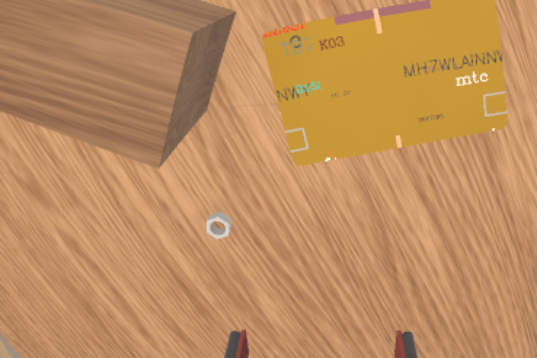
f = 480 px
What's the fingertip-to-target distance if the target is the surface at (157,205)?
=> Around 0.10 m
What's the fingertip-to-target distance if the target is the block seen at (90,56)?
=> Around 0.10 m
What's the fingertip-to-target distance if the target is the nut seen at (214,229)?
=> Around 0.09 m
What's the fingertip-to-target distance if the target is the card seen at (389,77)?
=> Around 0.10 m
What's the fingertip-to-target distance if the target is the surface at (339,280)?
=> Around 0.08 m
